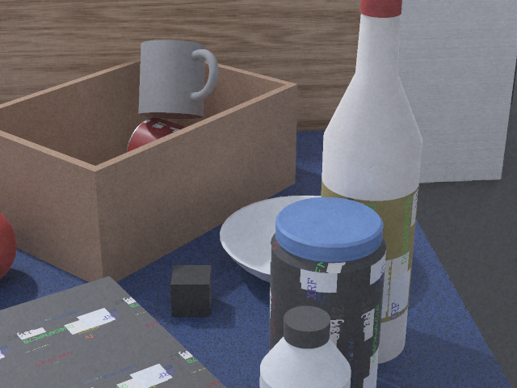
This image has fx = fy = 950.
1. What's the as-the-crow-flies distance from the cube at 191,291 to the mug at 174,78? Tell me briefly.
My estimate is 276 millimetres.
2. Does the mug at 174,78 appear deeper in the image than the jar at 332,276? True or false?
true
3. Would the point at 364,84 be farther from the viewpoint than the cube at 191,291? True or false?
false
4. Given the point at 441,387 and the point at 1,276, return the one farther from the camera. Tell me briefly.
The point at 1,276 is further.
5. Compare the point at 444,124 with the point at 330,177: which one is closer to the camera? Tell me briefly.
That would be the point at 330,177.
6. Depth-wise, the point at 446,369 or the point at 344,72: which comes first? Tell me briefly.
The point at 446,369 is closer.
